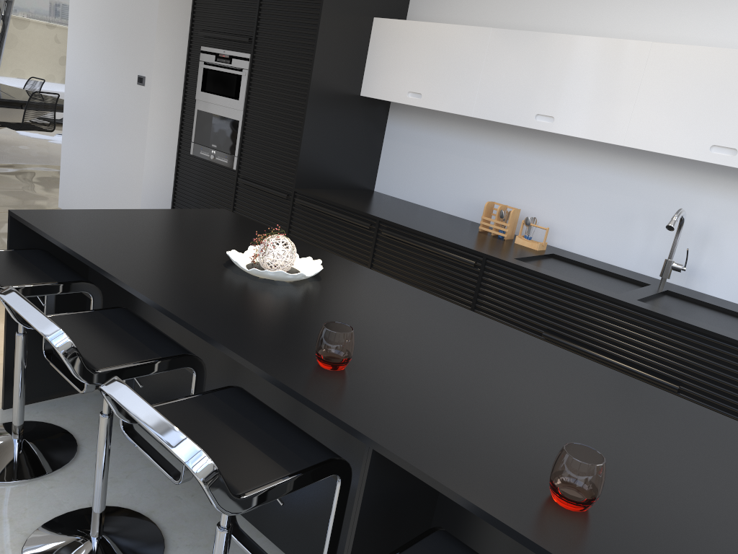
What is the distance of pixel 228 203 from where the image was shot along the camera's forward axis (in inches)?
187

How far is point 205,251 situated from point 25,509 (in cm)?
106

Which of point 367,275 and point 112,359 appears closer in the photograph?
point 112,359

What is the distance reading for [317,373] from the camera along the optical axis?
1.56m

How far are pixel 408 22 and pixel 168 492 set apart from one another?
315 cm

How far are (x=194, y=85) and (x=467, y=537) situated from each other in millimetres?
4260

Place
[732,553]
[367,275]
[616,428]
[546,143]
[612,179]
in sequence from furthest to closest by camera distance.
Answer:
[546,143], [612,179], [367,275], [616,428], [732,553]

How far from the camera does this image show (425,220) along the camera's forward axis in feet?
13.1

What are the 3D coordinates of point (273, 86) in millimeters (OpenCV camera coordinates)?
(-644, -1286, 4313)

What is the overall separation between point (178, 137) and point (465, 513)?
4.28 m

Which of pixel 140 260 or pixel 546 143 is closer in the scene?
pixel 140 260

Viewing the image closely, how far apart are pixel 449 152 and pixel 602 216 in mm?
1157

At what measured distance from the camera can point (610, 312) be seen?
116 inches

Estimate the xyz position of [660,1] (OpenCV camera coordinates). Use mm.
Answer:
(1568, -1483, 3438)

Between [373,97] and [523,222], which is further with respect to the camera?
[373,97]

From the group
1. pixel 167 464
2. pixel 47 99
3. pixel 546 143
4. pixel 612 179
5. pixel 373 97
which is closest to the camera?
pixel 167 464

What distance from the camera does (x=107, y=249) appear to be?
7.23 feet

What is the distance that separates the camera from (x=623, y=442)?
1508 millimetres

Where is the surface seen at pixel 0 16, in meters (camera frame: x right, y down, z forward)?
(-5.86, -4.13, 10.16)

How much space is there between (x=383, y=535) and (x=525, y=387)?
0.55 metres

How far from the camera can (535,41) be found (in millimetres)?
3560

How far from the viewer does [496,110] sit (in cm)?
375

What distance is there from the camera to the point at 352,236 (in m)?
3.96
